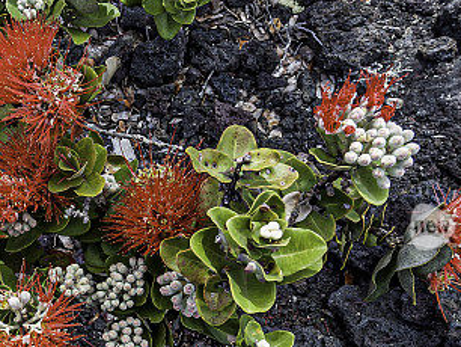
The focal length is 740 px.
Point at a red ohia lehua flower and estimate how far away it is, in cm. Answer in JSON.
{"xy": [33, 82], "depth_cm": 47.1}
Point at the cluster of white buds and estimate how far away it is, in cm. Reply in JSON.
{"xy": [378, 144], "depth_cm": 42.8}
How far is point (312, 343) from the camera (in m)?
0.605
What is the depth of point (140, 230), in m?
0.481
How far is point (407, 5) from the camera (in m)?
0.669
